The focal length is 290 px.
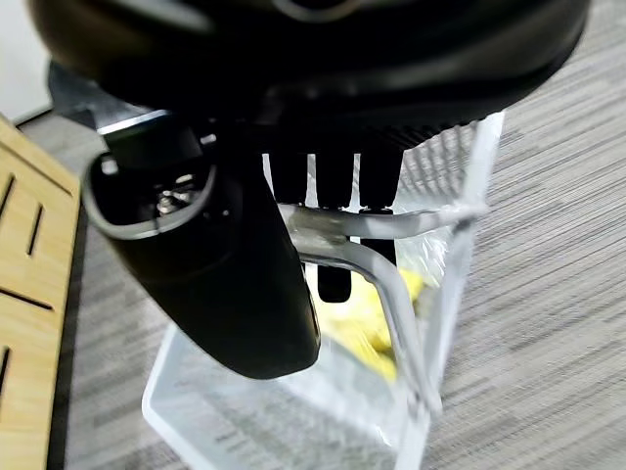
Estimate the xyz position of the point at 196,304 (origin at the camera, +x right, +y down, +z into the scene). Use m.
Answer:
(-0.026, 0.014, 0.067)

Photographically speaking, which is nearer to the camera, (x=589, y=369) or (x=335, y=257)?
(x=335, y=257)

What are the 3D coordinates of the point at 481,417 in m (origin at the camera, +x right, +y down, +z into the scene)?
(0.288, 0.294, 0.499)

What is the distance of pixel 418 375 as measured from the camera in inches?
6.59

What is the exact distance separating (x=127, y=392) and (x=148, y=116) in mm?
851

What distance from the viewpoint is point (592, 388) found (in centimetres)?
48.2

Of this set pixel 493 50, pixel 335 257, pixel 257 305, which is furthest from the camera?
pixel 335 257

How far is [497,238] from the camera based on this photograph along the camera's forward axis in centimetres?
65.6

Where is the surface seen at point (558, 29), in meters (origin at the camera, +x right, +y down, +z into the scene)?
(0.036, -0.031, 0.042)

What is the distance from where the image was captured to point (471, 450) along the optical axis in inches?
18.86

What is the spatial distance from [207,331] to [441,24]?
7.6cm

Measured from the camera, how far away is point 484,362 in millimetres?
539

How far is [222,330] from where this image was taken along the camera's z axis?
0.249ft

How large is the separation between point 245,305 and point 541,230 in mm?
769

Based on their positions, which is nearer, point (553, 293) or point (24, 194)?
point (553, 293)

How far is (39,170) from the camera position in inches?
35.52

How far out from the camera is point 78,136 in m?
1.468

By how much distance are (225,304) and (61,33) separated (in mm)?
54

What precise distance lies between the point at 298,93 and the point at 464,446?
2.033ft

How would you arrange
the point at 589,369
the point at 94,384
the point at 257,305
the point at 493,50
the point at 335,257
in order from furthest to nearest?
the point at 94,384, the point at 589,369, the point at 335,257, the point at 257,305, the point at 493,50

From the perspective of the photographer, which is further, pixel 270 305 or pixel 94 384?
pixel 94 384

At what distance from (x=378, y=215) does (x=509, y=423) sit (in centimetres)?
57.4

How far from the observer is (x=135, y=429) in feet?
2.127
